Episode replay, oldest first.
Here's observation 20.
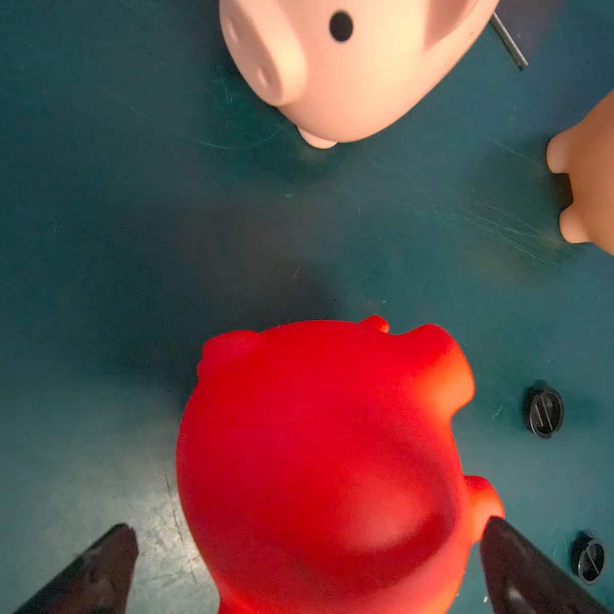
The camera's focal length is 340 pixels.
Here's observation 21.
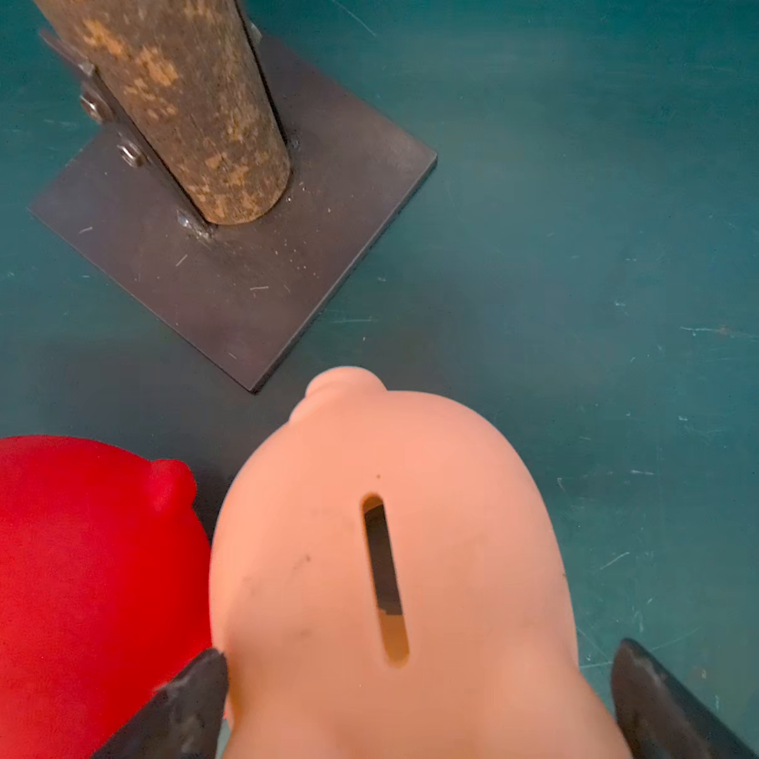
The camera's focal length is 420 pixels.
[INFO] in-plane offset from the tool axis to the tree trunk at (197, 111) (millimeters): left 74; up 102
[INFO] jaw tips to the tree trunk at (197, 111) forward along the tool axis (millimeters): 104
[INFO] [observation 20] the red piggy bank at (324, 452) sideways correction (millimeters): right 5
